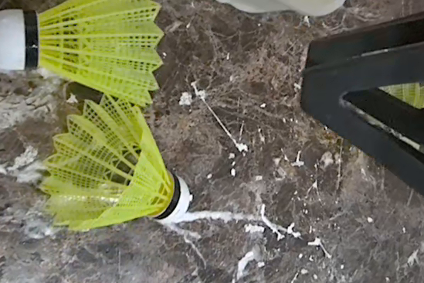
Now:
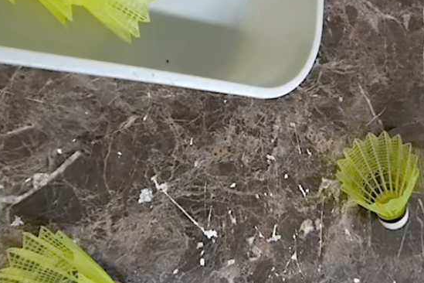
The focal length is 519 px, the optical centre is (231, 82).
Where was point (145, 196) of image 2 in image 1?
[185, 99]
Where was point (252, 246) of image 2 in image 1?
[278, 167]
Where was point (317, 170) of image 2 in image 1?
hidden
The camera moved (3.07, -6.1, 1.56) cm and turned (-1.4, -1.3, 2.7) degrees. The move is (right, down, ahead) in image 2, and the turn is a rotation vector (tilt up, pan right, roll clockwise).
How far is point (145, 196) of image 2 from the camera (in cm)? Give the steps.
Match in image 1: (185, 99)
Lens distortion: small, but non-square pixels can throw off triangulation
Depth ≈ 31.3 cm
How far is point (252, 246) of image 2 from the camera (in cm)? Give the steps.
Match in image 1: (278, 167)
Lens distortion: small, but non-square pixels can throw off triangulation
Depth ≈ 36.5 cm
